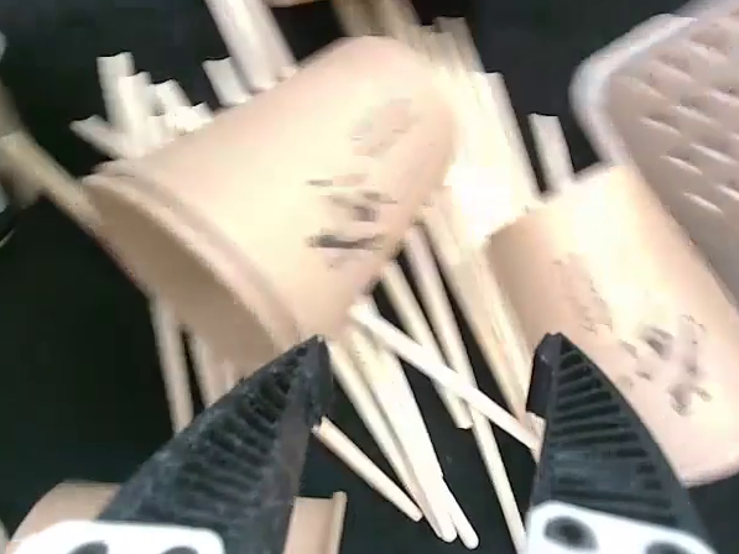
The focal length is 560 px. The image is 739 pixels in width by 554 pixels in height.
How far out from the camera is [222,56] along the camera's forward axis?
0.21 m

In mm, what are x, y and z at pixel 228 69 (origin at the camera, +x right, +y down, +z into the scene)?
(-51, -76, 205)

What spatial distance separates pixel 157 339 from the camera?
201mm

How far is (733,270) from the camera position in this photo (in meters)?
0.21

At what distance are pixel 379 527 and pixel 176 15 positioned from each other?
20.4 centimetres

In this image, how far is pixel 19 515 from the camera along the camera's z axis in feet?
0.64

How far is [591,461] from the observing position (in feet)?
0.30

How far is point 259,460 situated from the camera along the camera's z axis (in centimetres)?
9.6

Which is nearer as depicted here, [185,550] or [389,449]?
[185,550]

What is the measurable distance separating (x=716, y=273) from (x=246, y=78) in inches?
7.58

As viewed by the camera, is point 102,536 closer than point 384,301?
Yes

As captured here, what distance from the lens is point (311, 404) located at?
12.3 centimetres

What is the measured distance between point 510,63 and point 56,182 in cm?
17.7

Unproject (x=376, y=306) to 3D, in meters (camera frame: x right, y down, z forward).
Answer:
(0.003, 0.011, 0.217)

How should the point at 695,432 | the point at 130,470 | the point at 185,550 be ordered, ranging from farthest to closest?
1. the point at 130,470
2. the point at 695,432
3. the point at 185,550

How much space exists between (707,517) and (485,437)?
112 millimetres

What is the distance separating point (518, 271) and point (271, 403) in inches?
4.32

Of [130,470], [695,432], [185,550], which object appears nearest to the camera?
[185,550]

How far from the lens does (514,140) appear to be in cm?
22.8

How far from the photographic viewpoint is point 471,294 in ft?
0.73

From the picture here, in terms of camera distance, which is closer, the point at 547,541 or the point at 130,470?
the point at 547,541

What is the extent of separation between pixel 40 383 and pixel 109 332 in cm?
2.9

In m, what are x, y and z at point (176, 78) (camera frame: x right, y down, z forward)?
(-0.070, -0.072, 0.203)
